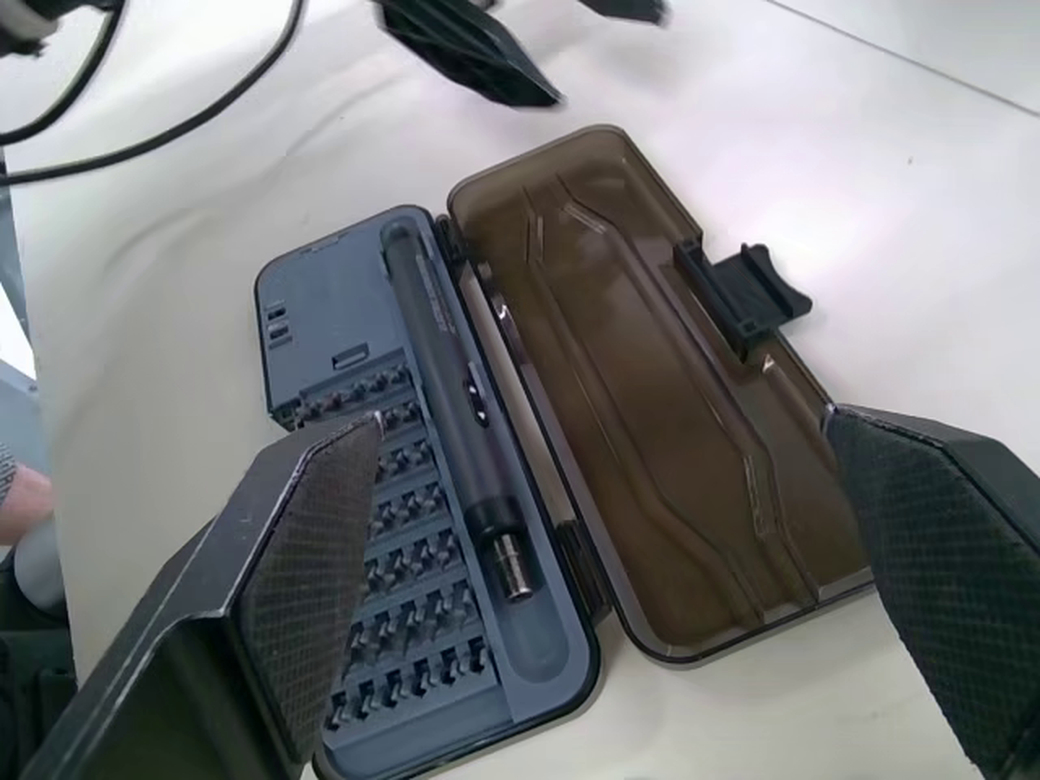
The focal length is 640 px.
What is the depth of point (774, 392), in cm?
19.9
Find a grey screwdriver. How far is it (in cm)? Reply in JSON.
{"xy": [493, 515], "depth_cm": 18.4}
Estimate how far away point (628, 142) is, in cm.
27.1
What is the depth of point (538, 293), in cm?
24.2
